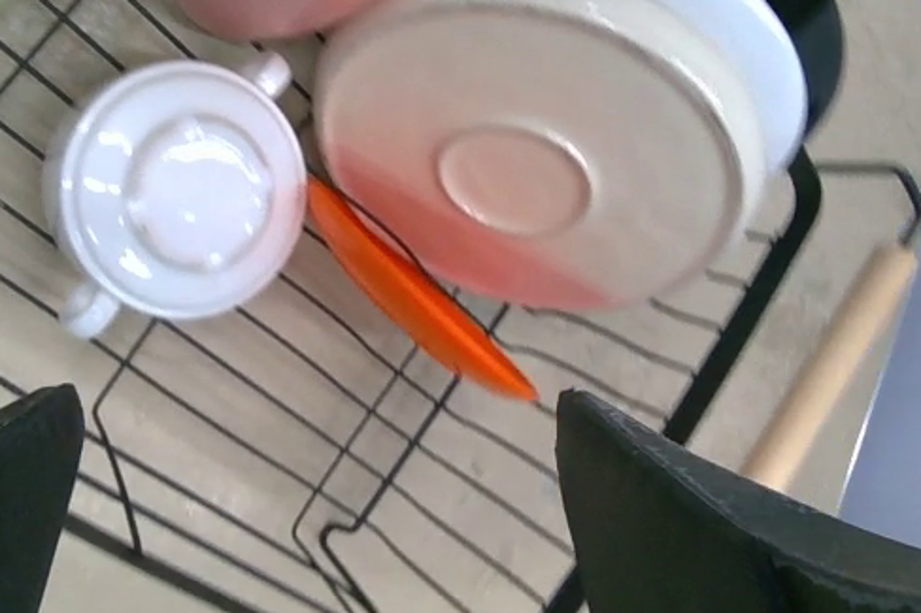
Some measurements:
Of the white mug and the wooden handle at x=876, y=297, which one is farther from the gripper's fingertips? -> The wooden handle
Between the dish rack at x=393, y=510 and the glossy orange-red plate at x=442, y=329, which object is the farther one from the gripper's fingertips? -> The dish rack
